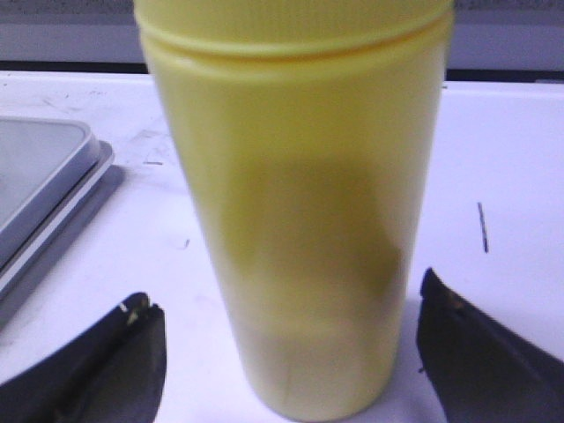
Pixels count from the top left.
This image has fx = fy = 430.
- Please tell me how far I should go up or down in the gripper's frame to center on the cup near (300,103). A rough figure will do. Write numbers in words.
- Six centimetres up.
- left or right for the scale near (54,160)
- Left.
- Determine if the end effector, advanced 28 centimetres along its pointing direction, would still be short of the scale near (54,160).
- No.
